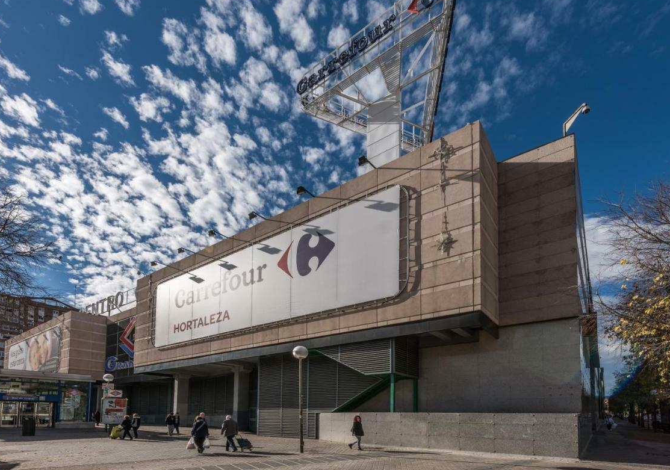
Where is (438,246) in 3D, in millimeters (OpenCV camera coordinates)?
(4549, 499, 23283)

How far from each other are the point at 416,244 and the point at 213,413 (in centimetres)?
2413

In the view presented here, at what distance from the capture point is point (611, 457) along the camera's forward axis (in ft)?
65.9

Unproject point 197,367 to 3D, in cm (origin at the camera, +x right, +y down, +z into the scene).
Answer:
(-992, 959, 3877)

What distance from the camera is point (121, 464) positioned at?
16.6m

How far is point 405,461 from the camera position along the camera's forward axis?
16.7 metres

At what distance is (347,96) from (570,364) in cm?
2221

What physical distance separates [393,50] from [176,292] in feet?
77.2

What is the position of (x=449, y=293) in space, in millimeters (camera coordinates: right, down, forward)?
(4848, 2456, 22344)

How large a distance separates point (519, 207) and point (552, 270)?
11.5ft

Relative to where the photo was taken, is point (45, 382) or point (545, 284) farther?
point (45, 382)

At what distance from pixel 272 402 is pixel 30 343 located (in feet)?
171

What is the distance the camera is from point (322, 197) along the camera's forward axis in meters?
29.1

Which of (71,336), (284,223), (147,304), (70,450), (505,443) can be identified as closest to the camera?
(505,443)

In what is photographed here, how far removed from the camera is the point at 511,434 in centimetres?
1826

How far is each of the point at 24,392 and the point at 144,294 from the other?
12.0 metres

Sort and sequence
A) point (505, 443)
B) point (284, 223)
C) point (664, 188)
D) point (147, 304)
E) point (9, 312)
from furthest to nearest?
point (147, 304), point (284, 223), point (505, 443), point (9, 312), point (664, 188)

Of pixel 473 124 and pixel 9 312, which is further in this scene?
pixel 473 124

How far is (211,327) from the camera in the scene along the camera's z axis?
35902 millimetres

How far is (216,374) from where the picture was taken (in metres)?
40.4

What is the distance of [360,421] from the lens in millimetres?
21475

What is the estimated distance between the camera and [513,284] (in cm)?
2387

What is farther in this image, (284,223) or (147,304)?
(147,304)
